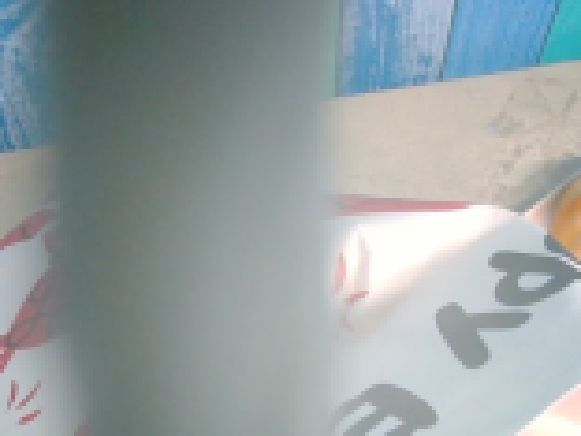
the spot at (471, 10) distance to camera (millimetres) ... 443
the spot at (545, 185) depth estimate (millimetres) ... 396
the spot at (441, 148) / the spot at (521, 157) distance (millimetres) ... 61
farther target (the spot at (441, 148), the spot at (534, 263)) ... spot at (441, 148)
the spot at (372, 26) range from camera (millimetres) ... 436
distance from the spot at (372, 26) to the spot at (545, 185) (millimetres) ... 179
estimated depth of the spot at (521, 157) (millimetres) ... 414
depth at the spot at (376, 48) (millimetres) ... 451
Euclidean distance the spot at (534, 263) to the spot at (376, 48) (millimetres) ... 394
